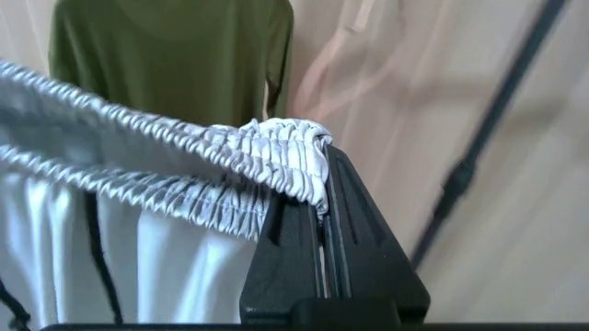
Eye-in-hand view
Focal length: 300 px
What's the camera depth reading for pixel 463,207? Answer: Maybe 68.3 cm.
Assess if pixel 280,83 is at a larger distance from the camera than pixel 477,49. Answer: yes
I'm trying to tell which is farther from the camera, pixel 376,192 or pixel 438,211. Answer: It would be pixel 376,192.
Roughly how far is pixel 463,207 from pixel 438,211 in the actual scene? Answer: About 32.0 cm.
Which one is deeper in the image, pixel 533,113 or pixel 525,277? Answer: My answer is pixel 525,277.
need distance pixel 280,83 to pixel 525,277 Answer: They're about 75.4 cm apart.
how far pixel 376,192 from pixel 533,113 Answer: About 33.9 cm, straight-line.
